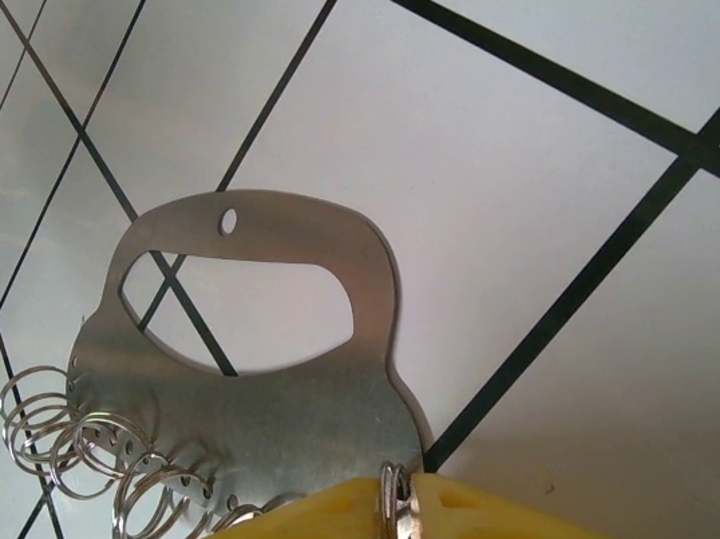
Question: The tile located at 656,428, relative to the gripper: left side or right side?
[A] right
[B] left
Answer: A

